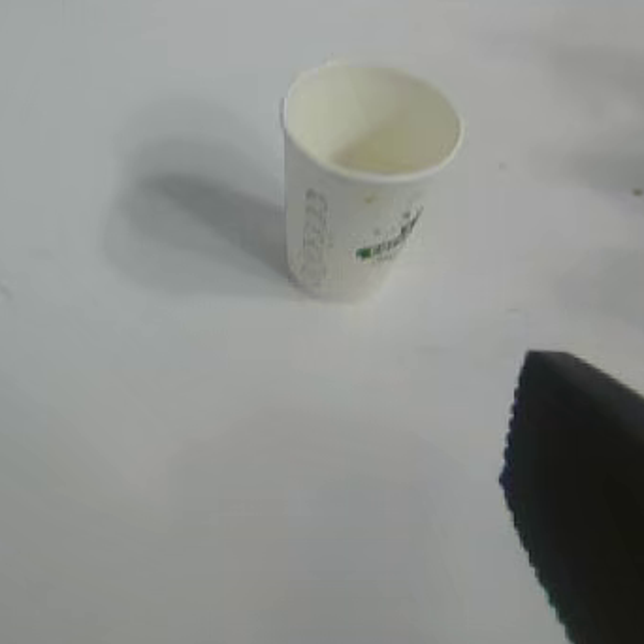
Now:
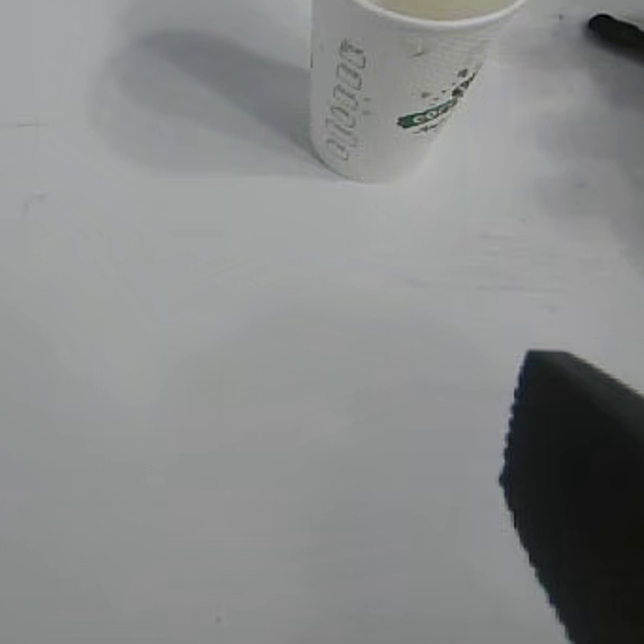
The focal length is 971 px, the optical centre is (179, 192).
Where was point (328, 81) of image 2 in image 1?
[299, 221]
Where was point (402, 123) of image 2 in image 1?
[360, 254]
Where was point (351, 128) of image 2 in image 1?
[319, 258]
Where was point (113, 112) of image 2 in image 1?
[121, 243]
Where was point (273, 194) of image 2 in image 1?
[256, 315]
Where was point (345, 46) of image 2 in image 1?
[311, 193]
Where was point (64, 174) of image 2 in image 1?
[79, 296]
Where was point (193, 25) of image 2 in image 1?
[188, 170]
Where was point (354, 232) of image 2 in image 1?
[324, 347]
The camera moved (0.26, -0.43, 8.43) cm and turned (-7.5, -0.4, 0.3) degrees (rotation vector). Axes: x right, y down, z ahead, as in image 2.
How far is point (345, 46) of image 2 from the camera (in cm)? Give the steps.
Match in image 1: (311, 193)
Lens distortion: small
Corrected for the turn = (311, 193) rotated by (7.5, 0.4, -0.3) degrees = (319, 64)
Disparity in x = 319 − 345 = -26 px
Pixels from centre = 319 − 179 = 140 px
Depth = (focal length × move right − pixels from centre × move ahead) ÷ disparity = (971 × 0.26 − 140 × 8.43) ÷ (-26) = (252.46 − 1180.2) ÷ (-26) = -927.74 ÷ (-26) = 35.7 cm
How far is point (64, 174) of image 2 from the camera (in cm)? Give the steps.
Match in image 1: (79, 296)
Lens distortion: small
Corrected for the turn = (79, 296) rotated by (7.5, 0.4, -0.3) degrees = (87, 169)
Disparity in x = 87 − 64 = 23 px
Pixels from centre = 87 − 179 = -92 px
Depth = (focal length × move right − pixels from centre × move ahead) ÷ disparity = (971 × 0.26 − (-92) × 8.43) ÷ 23 = (252.46 − (-775.56)) ÷ 23 = 1028.02 ÷ 23 = 44.7 cm
